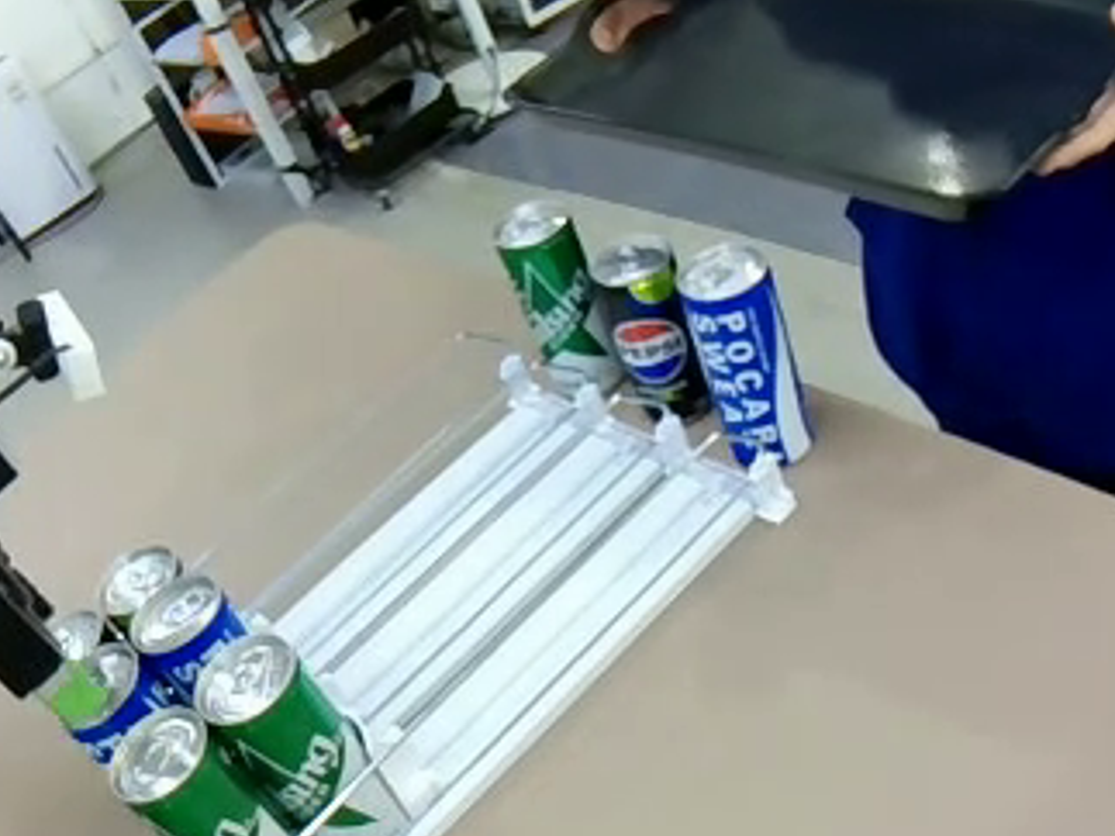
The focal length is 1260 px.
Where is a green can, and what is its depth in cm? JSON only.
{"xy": [260, 703], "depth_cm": 54.0}
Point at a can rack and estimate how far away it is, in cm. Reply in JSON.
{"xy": [491, 582], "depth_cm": 74.3}
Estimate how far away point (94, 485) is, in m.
0.996
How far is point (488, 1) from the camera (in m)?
3.583
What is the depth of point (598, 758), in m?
0.638
